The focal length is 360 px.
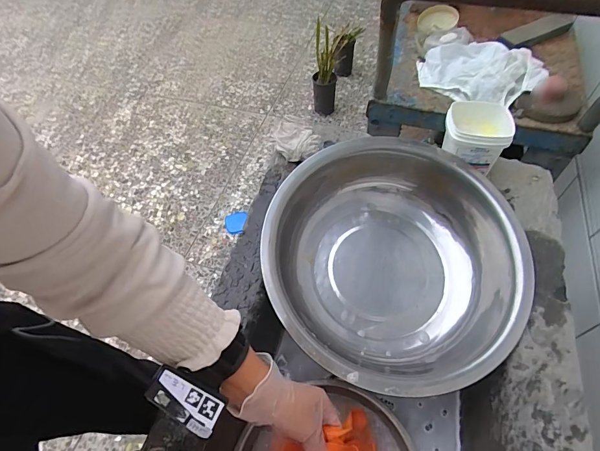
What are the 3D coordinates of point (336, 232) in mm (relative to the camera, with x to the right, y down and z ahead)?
(67, 13, 655)

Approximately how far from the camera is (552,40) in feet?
2.96

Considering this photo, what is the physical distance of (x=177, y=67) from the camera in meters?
2.19

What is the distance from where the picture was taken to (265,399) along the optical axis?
0.35 m

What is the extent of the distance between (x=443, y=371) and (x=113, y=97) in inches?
85.45

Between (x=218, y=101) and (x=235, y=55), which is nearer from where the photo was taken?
(x=218, y=101)

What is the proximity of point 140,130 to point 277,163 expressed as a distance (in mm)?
1477

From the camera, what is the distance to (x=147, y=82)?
211.0cm

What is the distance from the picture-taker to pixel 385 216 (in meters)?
0.67

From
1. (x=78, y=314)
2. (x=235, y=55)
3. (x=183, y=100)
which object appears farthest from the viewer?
(x=235, y=55)

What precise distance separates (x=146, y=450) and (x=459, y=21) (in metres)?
1.15

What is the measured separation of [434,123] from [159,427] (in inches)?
29.53

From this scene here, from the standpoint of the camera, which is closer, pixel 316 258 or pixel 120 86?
pixel 316 258

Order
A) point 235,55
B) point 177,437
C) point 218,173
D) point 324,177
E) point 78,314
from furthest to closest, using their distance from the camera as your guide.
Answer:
point 235,55 → point 218,173 → point 324,177 → point 177,437 → point 78,314

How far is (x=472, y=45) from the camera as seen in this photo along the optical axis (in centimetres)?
84.7

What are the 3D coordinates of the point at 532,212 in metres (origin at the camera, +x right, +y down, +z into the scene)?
(0.376, -0.021, 0.586)

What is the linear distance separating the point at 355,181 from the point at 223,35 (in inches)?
83.88

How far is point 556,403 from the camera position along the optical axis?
0.43 meters

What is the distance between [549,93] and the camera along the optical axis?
29.82 inches

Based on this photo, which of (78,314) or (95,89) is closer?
(78,314)

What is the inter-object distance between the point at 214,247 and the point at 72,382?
930 millimetres

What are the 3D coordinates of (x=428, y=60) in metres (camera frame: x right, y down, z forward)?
(0.309, -0.397, 0.873)

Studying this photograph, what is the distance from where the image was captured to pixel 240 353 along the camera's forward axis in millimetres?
350
